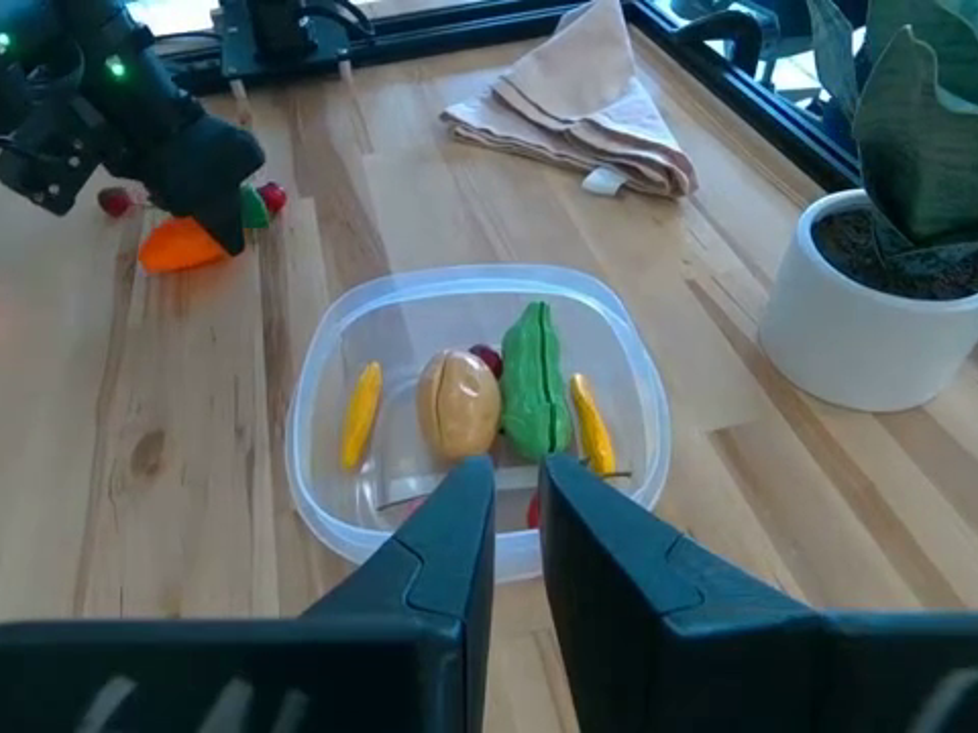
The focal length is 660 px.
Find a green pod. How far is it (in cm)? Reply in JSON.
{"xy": [536, 414], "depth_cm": 32.4}
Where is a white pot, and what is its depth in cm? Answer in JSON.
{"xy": [871, 347], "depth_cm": 32.9}
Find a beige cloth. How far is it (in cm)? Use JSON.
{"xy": [563, 113], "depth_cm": 59.2}
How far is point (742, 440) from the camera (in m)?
0.352
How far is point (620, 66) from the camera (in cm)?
63.1
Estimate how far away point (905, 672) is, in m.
0.035
